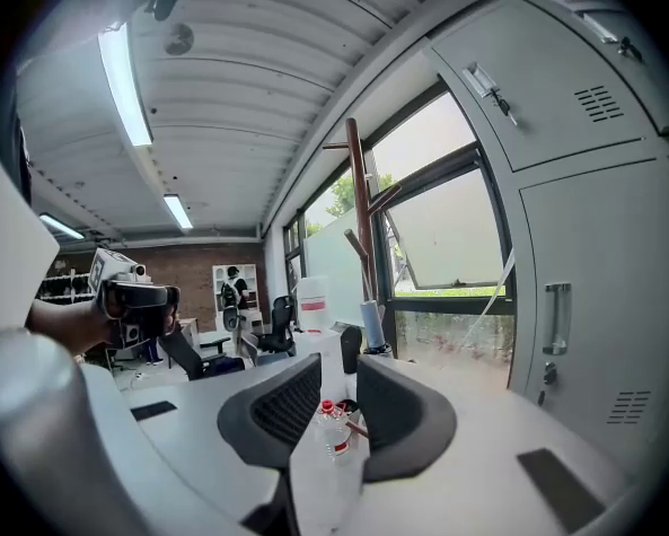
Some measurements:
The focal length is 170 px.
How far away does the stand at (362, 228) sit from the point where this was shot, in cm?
~40.8 centimetres.
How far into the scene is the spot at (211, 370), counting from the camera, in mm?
~1282 millimetres.
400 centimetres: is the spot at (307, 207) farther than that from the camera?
No.
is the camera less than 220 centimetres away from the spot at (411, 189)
Yes.
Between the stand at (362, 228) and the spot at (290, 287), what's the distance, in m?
~3.593 metres.
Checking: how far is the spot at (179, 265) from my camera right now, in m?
~3.371 metres.
